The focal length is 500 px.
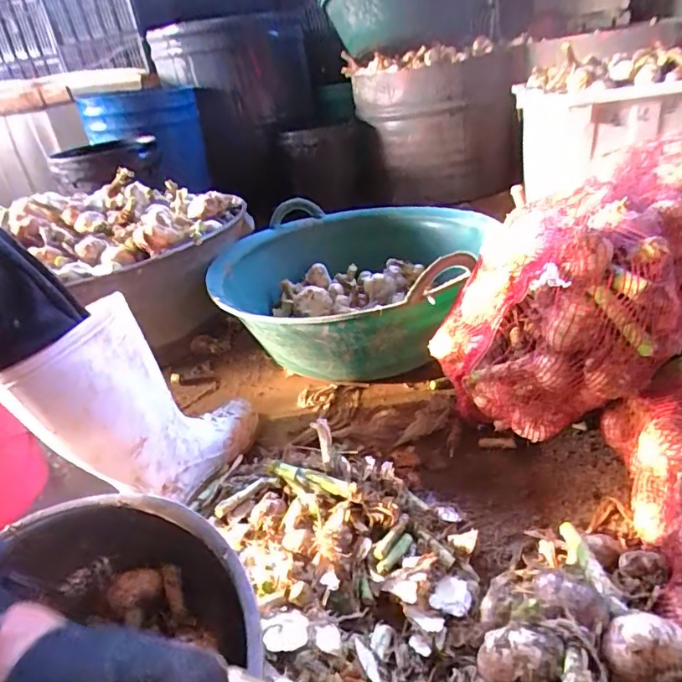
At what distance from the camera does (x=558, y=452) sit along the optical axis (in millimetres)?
657

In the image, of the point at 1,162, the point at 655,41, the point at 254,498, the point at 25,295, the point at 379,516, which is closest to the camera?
the point at 25,295

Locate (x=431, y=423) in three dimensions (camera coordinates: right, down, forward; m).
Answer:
(0.129, 0.117, 0.704)

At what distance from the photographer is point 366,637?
18.19 inches

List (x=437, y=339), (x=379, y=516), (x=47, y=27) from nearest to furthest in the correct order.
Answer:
(x=379, y=516), (x=437, y=339), (x=47, y=27)

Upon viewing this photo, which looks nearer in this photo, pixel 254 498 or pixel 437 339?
pixel 254 498

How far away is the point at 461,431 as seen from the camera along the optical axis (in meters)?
0.690

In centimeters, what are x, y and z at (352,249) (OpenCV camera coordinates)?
(2.5, -20.6, 111.3)

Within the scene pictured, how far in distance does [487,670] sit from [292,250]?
0.885m

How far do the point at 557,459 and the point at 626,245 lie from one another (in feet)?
1.020

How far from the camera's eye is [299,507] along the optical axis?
559mm

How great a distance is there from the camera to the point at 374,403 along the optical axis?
794 millimetres

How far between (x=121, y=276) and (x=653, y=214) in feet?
2.417

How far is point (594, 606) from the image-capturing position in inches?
14.29

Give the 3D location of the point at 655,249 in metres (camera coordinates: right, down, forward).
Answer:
(0.283, -0.082, 0.445)

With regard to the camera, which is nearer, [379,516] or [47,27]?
[379,516]

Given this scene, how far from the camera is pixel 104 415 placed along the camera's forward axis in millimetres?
512

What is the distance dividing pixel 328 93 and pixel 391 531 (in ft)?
5.998

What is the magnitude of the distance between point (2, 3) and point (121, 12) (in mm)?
539

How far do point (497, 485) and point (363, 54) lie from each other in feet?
4.483

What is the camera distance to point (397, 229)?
109.9 cm

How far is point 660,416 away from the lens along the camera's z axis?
0.520 meters

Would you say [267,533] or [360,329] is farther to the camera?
[360,329]
